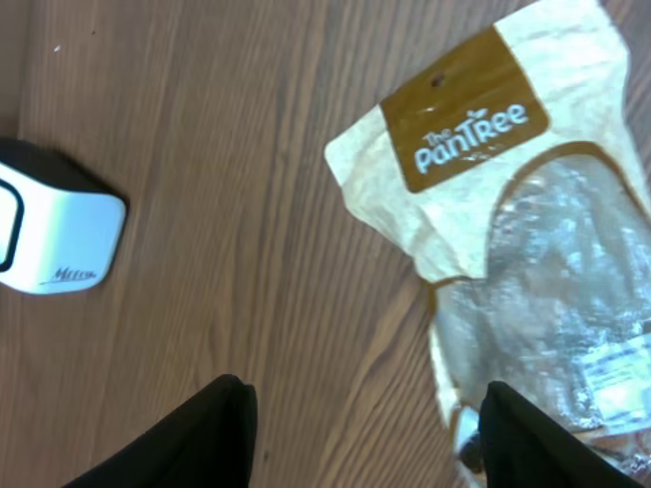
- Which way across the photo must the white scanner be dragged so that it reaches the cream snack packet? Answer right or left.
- Right.
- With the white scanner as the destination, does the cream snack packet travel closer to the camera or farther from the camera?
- Farther.
